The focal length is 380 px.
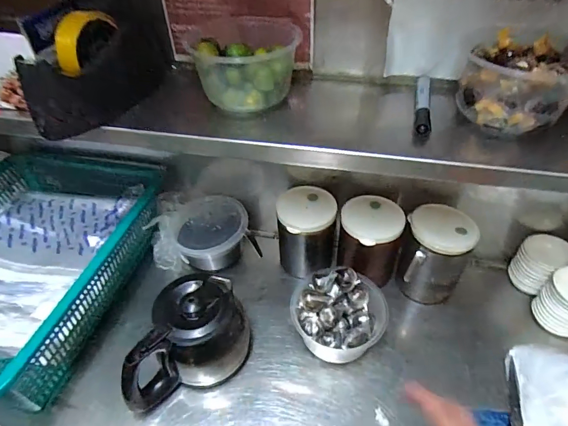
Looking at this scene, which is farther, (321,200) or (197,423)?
(321,200)

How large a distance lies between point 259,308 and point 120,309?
0.797 ft

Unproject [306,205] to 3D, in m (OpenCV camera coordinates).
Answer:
(0.037, -0.013, 0.641)

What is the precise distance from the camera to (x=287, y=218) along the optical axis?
2.037ft

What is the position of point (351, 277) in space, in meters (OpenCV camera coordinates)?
(0.102, 0.098, 0.579)

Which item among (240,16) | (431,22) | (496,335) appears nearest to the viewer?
(431,22)

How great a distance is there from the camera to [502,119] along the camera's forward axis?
40.7cm

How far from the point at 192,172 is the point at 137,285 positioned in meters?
0.248

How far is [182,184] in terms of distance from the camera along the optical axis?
79.8 centimetres

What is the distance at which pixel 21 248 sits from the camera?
67.7cm

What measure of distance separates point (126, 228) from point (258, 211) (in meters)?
0.287

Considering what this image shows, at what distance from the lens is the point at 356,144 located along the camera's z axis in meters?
0.566

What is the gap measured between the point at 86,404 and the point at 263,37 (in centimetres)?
57.9

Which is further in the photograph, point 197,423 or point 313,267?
point 313,267

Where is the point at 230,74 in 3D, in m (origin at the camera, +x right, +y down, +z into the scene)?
(-0.064, -0.166, 0.458)

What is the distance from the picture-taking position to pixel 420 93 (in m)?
0.477

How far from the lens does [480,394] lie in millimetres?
541

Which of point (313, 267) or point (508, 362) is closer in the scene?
point (508, 362)

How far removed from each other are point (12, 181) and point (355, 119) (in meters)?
0.673

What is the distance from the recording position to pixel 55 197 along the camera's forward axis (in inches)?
29.43

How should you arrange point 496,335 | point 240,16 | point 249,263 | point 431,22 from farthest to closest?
point 249,263 → point 496,335 → point 240,16 → point 431,22

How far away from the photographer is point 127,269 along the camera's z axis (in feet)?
2.234

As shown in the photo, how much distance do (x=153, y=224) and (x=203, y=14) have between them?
1.238ft
